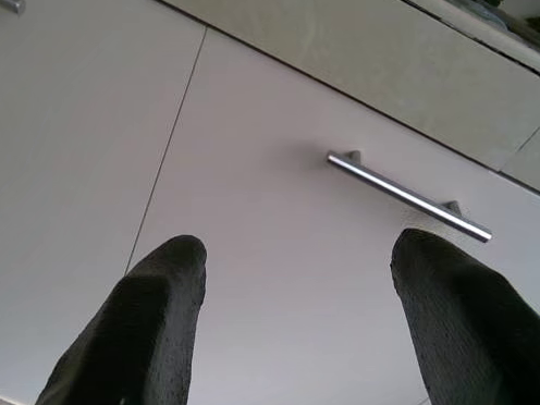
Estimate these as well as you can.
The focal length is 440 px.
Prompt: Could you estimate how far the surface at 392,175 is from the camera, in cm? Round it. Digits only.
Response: 35

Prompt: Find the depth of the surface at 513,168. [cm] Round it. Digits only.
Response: 33

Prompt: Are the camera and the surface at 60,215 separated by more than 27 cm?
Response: Yep

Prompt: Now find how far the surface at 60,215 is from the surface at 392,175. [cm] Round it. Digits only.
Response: 32

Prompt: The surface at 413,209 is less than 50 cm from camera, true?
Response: Yep

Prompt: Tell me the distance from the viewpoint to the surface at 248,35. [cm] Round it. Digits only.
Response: 31

